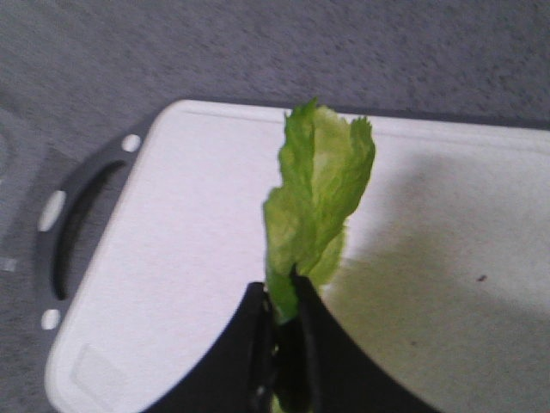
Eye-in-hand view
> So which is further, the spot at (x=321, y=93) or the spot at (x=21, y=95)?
spot at (x=21, y=95)
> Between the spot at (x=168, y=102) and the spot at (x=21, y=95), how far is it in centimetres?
28.5
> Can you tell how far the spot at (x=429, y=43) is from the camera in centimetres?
25.9
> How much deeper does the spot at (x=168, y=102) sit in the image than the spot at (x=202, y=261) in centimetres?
9.7
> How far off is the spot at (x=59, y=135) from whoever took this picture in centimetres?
45.0
